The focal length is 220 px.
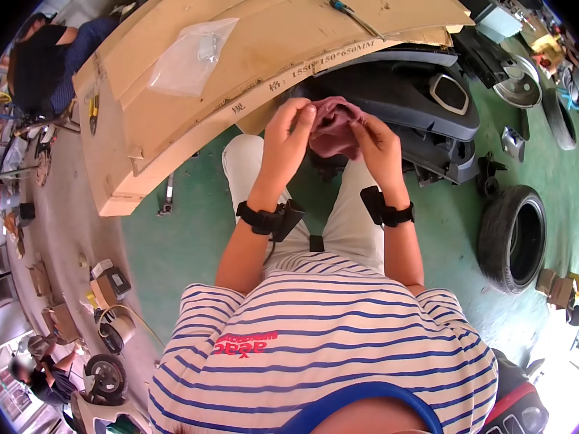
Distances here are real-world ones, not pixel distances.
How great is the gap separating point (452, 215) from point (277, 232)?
3.306ft

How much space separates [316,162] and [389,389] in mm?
817

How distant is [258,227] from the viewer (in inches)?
12.49

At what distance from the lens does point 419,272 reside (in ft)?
1.14

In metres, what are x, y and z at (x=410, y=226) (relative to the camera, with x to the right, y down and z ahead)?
(0.204, 0.014, 0.337)

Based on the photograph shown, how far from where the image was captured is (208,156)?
0.94 metres

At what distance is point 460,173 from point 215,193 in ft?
3.50

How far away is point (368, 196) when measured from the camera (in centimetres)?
37.9

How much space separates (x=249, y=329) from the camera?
0.19 metres

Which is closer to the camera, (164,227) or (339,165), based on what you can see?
(339,165)

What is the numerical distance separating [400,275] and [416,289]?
0.05m

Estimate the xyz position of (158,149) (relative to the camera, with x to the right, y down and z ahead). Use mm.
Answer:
(-323, -174, 466)

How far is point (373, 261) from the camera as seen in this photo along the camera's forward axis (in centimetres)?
49.6

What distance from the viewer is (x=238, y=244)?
0.34m

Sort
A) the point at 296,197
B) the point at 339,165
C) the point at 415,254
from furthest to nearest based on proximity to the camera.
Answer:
the point at 296,197 > the point at 339,165 > the point at 415,254

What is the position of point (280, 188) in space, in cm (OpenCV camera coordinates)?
(-1.2, -4.0, 30.7)

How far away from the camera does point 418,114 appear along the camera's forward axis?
61.0cm

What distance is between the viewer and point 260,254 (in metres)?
0.35

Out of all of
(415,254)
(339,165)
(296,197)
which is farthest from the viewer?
(296,197)

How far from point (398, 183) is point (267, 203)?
0.20 m

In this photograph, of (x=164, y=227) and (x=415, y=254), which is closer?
(x=415, y=254)

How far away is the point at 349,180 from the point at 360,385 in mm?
517

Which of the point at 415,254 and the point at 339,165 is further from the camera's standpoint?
the point at 339,165
